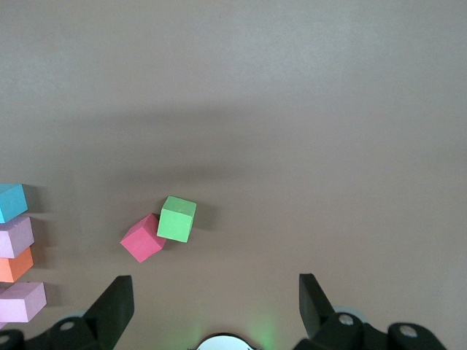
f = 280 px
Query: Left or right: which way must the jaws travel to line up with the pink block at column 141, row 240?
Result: left
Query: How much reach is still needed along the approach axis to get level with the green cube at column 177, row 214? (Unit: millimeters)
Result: 359 millimeters
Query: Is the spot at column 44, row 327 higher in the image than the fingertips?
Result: no
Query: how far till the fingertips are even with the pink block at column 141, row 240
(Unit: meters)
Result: 0.372 meters
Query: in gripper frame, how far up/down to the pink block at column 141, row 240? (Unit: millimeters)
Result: down by 109 millimeters
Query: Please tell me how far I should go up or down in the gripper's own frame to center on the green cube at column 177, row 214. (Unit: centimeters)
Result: down by 5.4 centimeters
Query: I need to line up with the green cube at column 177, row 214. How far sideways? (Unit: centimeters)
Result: left by 9.3 centimeters
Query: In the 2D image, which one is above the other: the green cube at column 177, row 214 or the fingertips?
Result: the green cube at column 177, row 214
